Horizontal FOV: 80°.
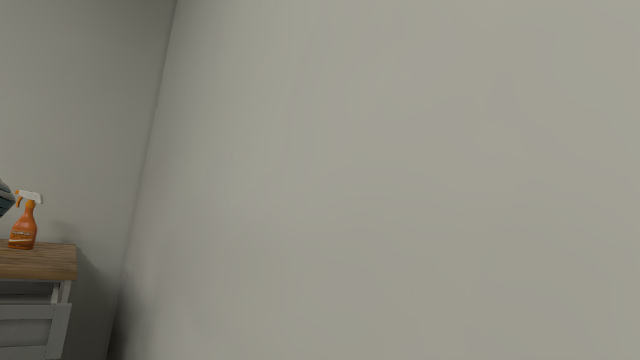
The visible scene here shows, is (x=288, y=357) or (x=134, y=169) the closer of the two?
(x=288, y=357)

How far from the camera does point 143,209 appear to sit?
5.635 feet

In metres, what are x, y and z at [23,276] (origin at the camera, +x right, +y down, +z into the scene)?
(-0.920, 0.299, 1.182)

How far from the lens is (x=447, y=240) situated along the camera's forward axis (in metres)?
0.35

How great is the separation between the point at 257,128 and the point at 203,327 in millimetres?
445

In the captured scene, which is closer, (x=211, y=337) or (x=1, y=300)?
(x=211, y=337)

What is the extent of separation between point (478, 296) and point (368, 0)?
0.41 metres

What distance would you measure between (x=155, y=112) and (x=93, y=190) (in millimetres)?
478

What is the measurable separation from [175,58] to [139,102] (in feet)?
1.14

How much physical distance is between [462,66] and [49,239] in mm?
1948

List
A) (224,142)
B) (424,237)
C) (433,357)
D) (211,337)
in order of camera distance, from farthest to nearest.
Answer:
(224,142) → (211,337) → (424,237) → (433,357)

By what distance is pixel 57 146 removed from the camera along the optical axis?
1.73m

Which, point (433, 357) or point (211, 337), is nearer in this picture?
point (433, 357)

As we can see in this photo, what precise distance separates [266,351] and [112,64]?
1768mm

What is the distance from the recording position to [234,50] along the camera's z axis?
1.00m

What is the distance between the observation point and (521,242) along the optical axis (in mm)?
293

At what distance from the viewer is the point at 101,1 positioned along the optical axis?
182.0 cm

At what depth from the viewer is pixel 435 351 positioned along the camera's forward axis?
1.110 ft

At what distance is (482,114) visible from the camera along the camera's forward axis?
0.34 meters

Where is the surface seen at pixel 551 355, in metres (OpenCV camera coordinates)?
(0.159, 0.121, 0.262)

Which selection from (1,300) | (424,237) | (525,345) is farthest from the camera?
(1,300)

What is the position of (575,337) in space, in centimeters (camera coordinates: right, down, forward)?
(16.9, 10.4, 25.2)

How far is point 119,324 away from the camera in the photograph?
5.571 feet
